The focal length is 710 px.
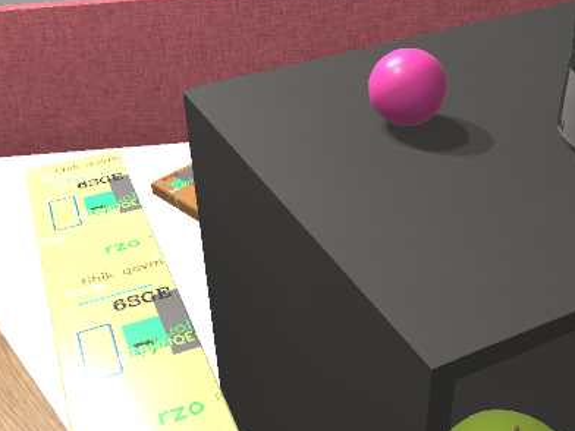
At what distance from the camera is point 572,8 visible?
42.5cm

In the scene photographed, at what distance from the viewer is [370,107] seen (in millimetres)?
324

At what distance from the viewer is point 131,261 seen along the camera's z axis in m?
0.33

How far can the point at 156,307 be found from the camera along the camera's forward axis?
30.3 cm

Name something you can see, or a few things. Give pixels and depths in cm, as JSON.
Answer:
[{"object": "ball", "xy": [408, 87], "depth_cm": 28.6}]

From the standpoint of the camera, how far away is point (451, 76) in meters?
0.35

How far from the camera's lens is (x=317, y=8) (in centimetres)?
76.7

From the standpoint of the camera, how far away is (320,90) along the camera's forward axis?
343mm
